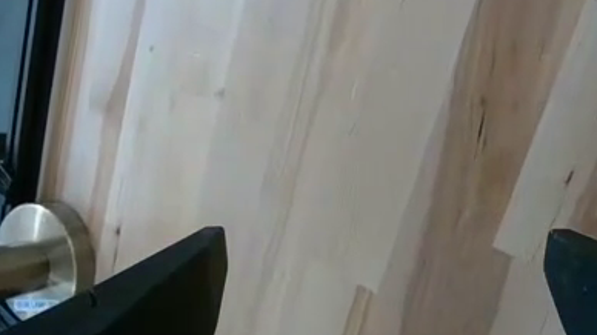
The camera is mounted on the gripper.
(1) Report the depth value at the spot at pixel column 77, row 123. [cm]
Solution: ~40.1cm
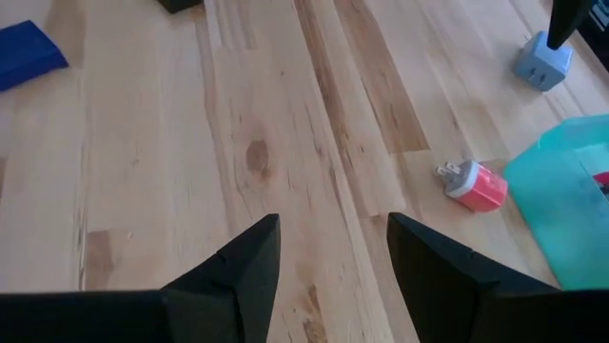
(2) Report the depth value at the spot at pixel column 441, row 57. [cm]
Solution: ~33.3cm
